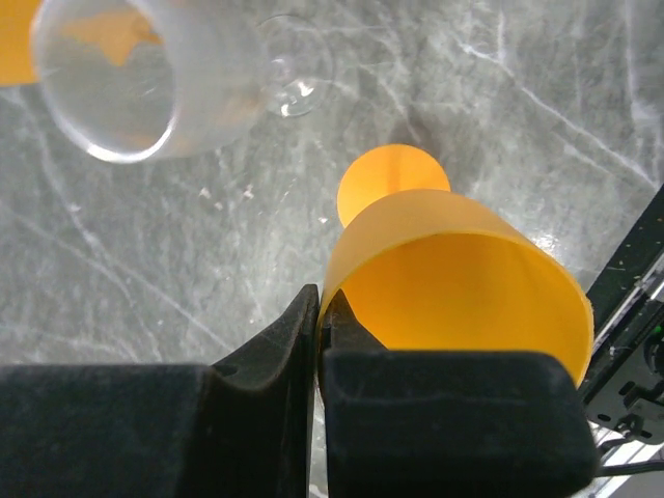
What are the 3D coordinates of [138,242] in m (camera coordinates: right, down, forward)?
(-0.193, -0.004, 0.390)

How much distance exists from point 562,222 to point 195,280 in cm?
32.1

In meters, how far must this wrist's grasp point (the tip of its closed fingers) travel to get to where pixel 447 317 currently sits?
0.06

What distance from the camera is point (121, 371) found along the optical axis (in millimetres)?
34

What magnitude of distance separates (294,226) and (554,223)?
0.20 m

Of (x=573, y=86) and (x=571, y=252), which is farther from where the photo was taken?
(x=571, y=252)

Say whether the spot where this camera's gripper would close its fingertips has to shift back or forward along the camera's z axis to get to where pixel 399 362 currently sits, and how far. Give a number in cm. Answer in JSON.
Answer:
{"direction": "back", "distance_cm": 11.3}

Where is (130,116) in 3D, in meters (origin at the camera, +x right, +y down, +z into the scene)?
(-0.085, -0.052, 0.163)

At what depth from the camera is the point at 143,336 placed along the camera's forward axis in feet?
1.45

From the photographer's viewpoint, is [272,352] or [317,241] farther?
[317,241]

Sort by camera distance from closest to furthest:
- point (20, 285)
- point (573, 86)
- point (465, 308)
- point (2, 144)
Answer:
point (465, 308) → point (573, 86) → point (2, 144) → point (20, 285)

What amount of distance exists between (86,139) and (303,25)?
7.29 inches

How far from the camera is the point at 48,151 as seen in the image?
37.2 cm

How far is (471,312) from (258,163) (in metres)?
0.22

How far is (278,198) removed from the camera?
13.28 inches

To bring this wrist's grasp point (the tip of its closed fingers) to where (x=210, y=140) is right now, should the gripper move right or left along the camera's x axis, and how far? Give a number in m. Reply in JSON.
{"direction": "left", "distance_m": 0.051}

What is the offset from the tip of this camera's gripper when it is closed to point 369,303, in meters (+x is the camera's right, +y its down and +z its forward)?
(0.016, 0.009, 0.032)

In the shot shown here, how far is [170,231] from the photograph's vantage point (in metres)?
0.38

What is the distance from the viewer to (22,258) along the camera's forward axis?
437mm

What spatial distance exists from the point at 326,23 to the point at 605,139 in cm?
20.2

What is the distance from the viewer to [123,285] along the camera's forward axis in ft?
1.37

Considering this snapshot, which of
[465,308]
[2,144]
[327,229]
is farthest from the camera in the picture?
[2,144]

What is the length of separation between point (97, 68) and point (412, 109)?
19.7 centimetres

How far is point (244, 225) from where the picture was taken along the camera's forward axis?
0.35 meters

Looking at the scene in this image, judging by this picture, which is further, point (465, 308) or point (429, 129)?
point (429, 129)

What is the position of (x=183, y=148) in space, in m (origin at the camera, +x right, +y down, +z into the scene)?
(-0.061, -0.038, 0.157)

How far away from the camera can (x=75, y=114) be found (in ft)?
0.49
